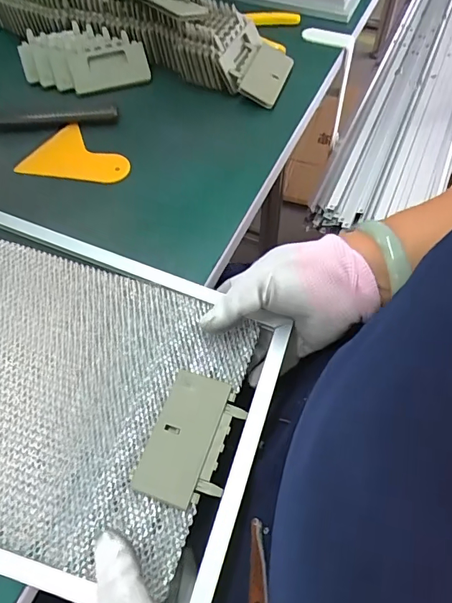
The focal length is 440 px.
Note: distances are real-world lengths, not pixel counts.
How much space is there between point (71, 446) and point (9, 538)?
0.202 ft

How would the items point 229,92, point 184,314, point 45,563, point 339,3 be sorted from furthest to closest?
point 339,3, point 229,92, point 184,314, point 45,563

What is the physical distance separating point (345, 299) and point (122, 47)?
0.393 metres

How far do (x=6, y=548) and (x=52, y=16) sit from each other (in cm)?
54.3

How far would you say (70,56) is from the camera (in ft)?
1.583

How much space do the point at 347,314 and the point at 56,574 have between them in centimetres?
24.1

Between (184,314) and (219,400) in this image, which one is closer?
(219,400)

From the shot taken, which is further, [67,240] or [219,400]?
[67,240]

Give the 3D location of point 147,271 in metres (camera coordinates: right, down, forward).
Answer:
(-0.064, -0.024, 0.360)

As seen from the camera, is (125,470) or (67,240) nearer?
(125,470)

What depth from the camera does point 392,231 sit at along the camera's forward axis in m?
0.301

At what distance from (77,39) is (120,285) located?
324 millimetres

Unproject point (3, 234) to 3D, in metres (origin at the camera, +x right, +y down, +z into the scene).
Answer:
(-0.193, -0.058, 0.384)

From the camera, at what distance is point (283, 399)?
340mm

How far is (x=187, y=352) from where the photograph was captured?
332 mm

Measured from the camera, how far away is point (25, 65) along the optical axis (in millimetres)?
492

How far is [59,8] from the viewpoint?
507 mm

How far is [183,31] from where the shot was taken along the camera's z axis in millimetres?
464

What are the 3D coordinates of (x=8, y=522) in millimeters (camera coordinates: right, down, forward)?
(-136, 138, 275)

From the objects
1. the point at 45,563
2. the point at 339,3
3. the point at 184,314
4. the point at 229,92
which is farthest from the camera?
the point at 339,3

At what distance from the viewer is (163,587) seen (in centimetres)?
25.5

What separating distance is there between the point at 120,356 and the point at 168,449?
0.081 m

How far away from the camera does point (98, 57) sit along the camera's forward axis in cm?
49.0
